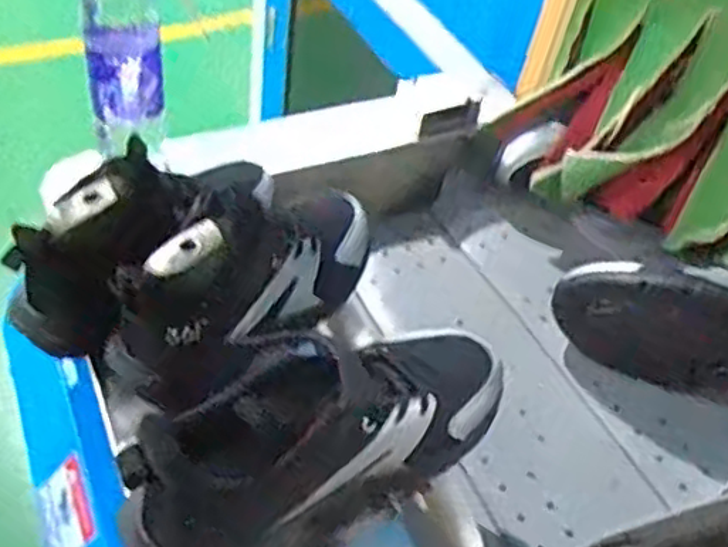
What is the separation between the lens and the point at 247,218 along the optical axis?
1.884 ft

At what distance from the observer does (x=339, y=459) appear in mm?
495

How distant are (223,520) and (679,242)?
54.2 centimetres

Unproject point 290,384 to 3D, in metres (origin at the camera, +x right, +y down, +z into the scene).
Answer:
(-0.046, 0.068, 0.510)

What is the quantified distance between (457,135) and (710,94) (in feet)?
0.804

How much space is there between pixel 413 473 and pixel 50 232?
30.6 cm

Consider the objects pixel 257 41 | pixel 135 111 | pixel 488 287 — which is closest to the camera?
pixel 135 111

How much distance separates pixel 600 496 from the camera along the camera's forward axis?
66.7 centimetres

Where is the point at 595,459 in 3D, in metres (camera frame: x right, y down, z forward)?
(0.185, 0.149, 0.685)

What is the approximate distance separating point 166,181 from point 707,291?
437 mm

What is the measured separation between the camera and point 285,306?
63.7 centimetres

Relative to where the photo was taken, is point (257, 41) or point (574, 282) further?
point (257, 41)

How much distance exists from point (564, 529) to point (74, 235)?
431mm

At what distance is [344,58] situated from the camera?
1.553 m

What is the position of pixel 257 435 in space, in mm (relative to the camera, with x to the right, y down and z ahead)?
(-62, 93, 474)

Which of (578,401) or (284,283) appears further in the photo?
(578,401)

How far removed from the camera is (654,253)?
830 millimetres

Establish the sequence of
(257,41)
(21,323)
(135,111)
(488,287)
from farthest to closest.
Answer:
(257,41) > (488,287) > (135,111) > (21,323)

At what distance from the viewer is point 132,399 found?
1.879 feet

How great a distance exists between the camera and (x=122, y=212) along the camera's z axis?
61.1cm

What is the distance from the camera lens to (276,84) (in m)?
1.624

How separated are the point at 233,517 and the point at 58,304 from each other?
0.786 feet
